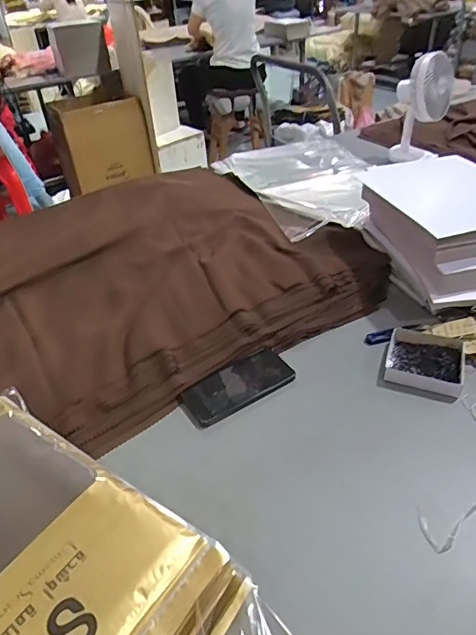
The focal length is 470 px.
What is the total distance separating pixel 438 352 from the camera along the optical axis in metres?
0.721

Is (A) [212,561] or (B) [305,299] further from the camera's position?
(B) [305,299]

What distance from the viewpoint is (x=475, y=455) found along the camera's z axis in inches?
24.24

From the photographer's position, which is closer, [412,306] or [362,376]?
[362,376]

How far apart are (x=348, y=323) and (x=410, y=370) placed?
136 mm

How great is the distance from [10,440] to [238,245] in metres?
0.539

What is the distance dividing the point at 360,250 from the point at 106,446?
599 mm

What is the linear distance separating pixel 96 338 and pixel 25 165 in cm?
66.6

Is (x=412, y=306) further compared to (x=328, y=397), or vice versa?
(x=412, y=306)

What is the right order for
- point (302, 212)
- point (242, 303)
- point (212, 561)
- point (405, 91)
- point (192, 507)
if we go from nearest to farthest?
point (212, 561), point (192, 507), point (242, 303), point (302, 212), point (405, 91)

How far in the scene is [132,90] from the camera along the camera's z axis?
2.597 metres

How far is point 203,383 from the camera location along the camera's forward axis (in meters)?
0.692

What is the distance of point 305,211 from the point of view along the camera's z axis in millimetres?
1025

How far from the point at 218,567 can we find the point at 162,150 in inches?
102.81

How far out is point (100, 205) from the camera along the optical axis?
1.109 m

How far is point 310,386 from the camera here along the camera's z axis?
694 millimetres

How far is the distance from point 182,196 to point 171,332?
479mm

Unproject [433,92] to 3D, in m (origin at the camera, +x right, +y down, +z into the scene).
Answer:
(0.483, -0.556, 1.162)

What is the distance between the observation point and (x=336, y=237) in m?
0.944

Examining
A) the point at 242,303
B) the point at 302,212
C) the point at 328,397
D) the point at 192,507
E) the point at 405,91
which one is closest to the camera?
the point at 192,507

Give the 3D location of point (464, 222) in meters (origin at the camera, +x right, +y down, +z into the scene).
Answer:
(0.491, -0.207, 1.020)

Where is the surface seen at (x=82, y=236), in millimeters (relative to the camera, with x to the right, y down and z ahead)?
(-322, -168, 975)

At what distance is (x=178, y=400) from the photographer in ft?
2.239
